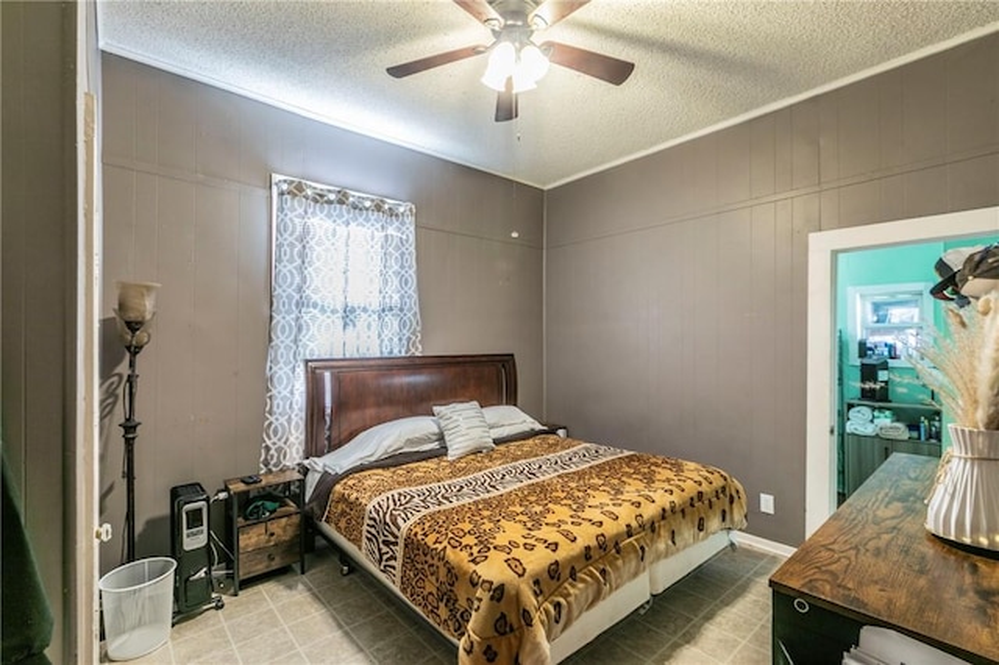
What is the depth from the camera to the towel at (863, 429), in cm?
409.6
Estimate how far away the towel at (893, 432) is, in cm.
386.7
